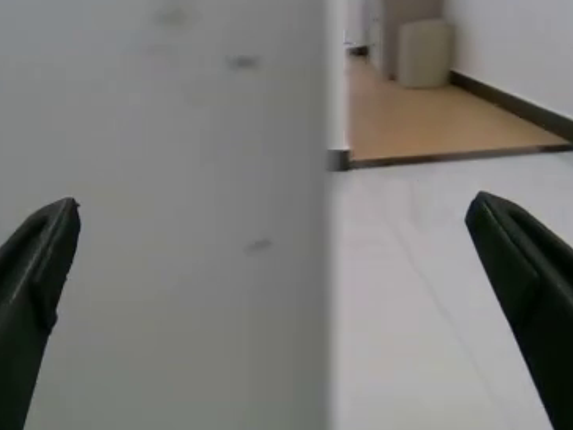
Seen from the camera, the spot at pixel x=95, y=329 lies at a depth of 0.40 m.
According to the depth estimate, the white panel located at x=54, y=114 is 0.34 m from the camera.
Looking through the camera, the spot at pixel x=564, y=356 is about 0.10 m away.
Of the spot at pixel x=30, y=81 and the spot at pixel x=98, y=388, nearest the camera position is the spot at pixel x=30, y=81.
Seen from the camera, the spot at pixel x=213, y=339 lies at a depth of 0.43 m.
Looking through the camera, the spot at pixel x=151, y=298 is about 0.40 m away.
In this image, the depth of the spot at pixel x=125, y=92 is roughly 0.34 m.
